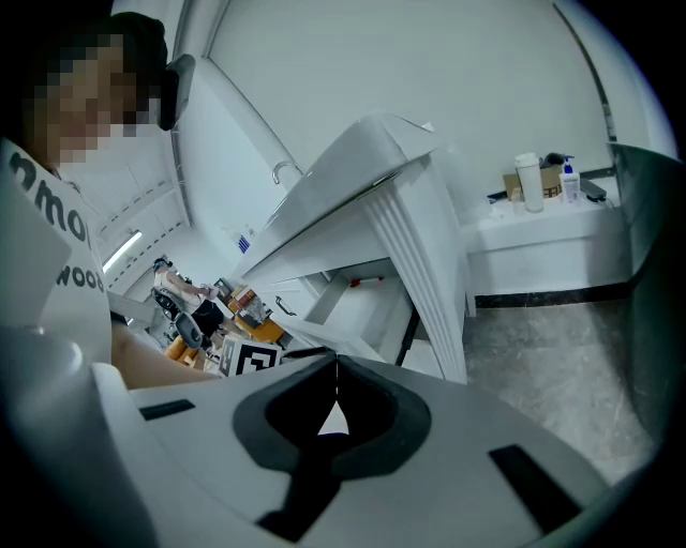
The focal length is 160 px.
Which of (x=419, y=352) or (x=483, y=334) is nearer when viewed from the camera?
(x=419, y=352)

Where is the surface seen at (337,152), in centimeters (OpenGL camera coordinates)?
(-0.4, 10.1, -11.5)

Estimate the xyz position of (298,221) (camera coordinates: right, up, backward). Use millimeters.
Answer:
(-57, 70, -202)

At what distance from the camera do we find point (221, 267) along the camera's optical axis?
3.604m

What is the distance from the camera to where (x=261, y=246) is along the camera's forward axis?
13.06 inches

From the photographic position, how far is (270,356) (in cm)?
21.1

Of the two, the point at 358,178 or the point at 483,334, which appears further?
the point at 483,334

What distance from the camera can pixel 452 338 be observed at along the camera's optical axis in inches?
10.02

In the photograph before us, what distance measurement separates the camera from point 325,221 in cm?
22.9

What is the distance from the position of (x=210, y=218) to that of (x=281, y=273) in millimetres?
2435

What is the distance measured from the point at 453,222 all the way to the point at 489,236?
15.4cm

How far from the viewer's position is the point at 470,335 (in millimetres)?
587

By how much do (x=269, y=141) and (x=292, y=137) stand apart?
15.1 cm

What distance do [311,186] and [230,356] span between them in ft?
0.794

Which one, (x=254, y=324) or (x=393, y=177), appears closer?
(x=393, y=177)

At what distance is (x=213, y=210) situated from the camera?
1.682m

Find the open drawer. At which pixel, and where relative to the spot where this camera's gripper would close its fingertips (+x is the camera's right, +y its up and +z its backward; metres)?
(359, 300), offset (0.052, -0.013, -0.310)

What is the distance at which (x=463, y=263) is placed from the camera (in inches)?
21.36
